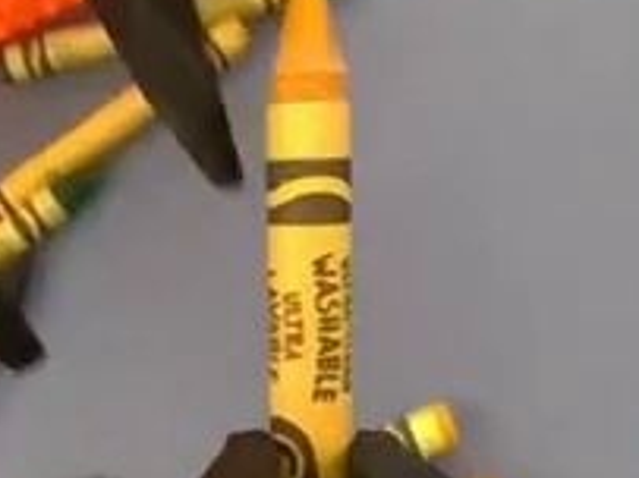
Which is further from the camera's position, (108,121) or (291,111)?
(108,121)

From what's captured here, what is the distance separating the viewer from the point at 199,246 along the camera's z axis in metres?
0.226

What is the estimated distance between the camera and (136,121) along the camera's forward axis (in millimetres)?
235

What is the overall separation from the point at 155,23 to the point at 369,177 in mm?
125

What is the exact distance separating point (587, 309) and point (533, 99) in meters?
0.047

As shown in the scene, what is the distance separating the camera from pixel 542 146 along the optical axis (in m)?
0.216

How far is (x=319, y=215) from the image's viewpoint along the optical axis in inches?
3.94

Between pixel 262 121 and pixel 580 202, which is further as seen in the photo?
pixel 262 121

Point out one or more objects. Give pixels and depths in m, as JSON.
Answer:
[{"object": "yellow-orange crayon", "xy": [303, 224], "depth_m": 0.100}]

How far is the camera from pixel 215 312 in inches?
8.65

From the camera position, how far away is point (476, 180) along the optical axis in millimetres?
217

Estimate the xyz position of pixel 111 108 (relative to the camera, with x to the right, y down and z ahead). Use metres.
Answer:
(-0.048, -0.030, 0.235)

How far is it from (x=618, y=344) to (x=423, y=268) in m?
0.040

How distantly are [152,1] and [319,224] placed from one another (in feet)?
0.089

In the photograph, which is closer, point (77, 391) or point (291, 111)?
point (291, 111)

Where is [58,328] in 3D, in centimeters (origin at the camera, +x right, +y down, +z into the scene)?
(-5.9, 2.0, 22.7)

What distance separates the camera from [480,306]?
0.208 m

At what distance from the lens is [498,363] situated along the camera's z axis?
0.203 meters
